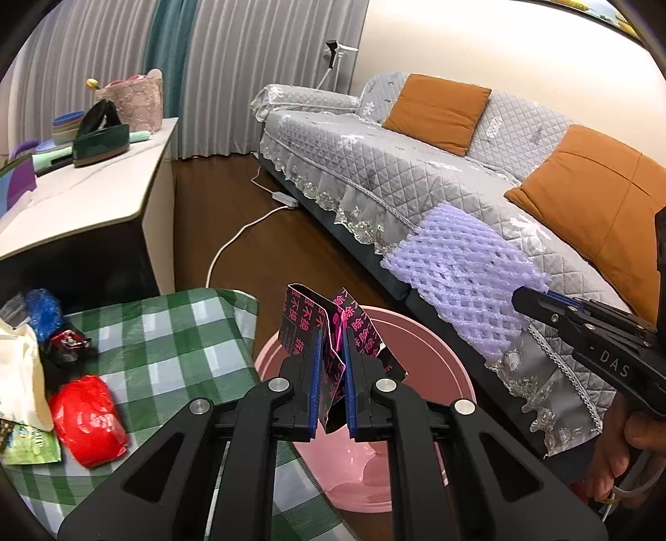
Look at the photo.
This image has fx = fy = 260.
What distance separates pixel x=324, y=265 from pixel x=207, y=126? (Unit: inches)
63.2in

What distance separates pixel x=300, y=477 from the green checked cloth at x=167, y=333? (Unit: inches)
6.8in

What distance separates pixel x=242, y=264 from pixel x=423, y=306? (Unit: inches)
21.8in

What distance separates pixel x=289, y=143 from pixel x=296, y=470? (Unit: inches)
46.7in

